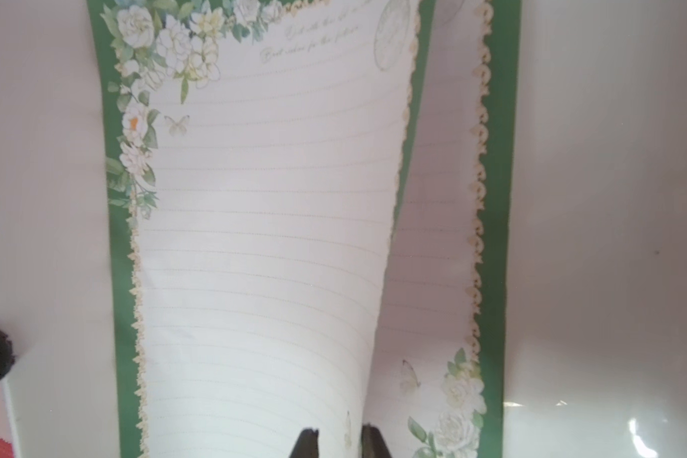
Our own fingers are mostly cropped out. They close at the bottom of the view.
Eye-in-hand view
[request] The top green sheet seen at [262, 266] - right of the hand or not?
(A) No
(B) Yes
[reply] A
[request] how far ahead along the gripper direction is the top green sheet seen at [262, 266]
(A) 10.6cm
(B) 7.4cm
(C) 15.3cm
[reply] B
